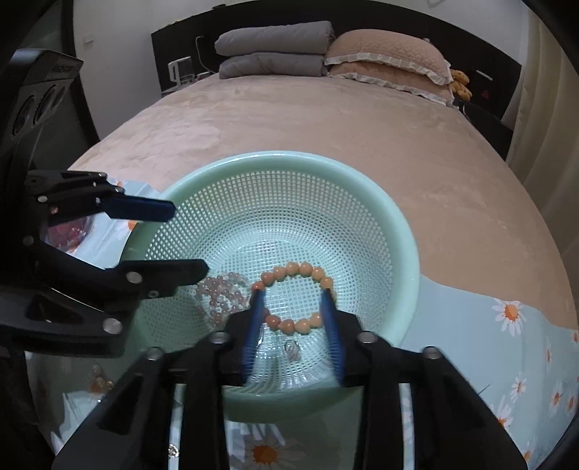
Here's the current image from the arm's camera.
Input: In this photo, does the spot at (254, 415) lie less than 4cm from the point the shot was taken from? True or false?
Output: False.
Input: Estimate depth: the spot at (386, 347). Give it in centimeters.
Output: 7.1cm.
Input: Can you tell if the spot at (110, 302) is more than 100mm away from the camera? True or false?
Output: False.
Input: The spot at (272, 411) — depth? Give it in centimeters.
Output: 8.1cm.
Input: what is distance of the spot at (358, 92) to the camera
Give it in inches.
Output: 26.5in.
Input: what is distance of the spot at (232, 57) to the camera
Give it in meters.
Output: 0.925m.
